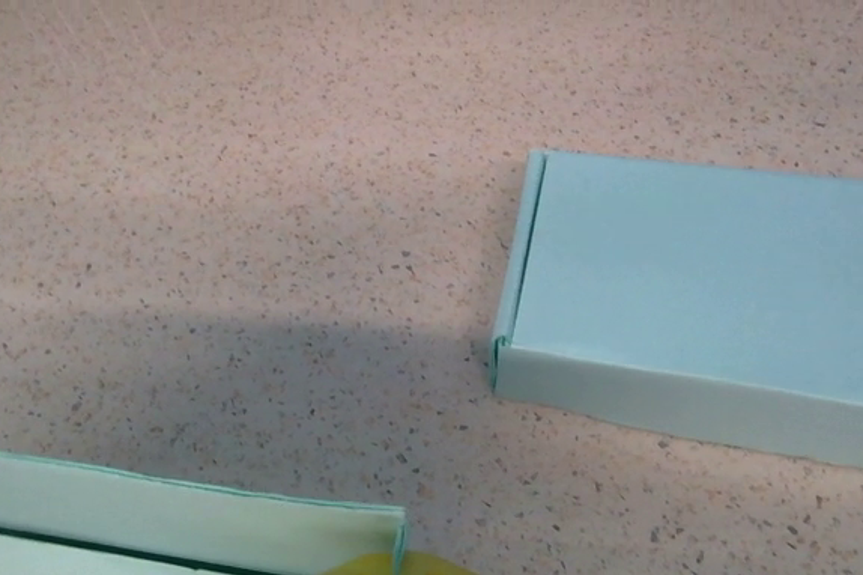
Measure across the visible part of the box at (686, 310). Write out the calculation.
True span: about 11.0 cm
Edge pixels: (674, 434), (701, 166)
Apparent span = sqrt((701 - 674)^2 + (434 - 166)^2) = 269 px
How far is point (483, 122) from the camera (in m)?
0.33
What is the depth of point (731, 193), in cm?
23.2
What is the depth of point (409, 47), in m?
0.37
